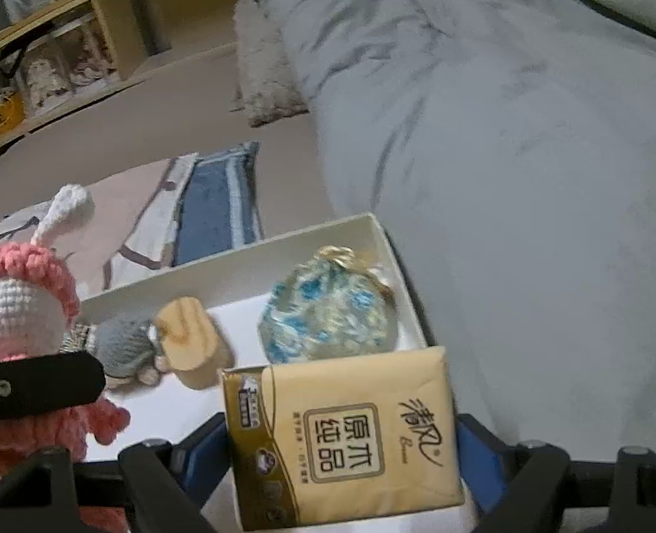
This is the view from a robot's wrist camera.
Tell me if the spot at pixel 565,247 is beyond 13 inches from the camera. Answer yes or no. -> No
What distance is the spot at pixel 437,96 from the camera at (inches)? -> 14.7
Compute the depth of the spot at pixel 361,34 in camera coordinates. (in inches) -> 21.8
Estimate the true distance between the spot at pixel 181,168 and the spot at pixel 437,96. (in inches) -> 15.1
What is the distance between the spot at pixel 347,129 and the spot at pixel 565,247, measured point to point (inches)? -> 12.1
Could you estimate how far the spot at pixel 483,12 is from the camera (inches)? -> 17.3
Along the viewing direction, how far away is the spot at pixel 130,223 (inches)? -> 21.4
